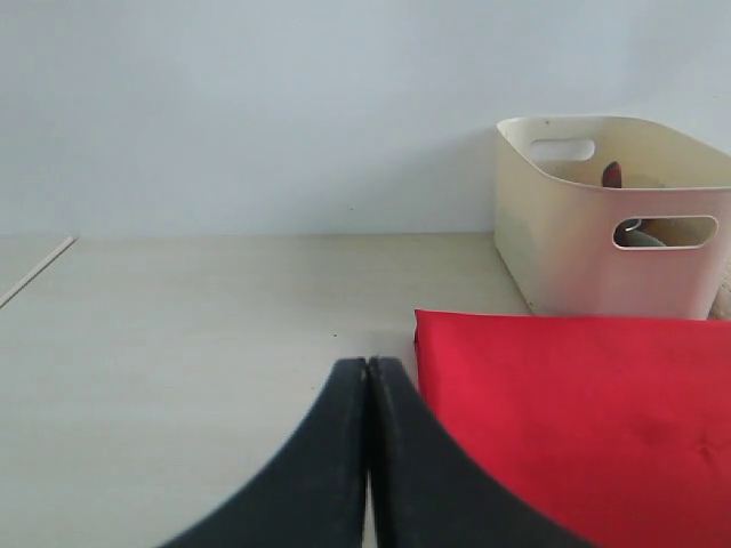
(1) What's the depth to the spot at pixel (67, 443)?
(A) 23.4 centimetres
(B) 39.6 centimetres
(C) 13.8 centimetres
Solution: B
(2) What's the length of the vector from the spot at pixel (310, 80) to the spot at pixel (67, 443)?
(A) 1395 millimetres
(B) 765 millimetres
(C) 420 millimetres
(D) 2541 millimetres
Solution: C
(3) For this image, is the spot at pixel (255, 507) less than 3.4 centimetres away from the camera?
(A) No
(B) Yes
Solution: A
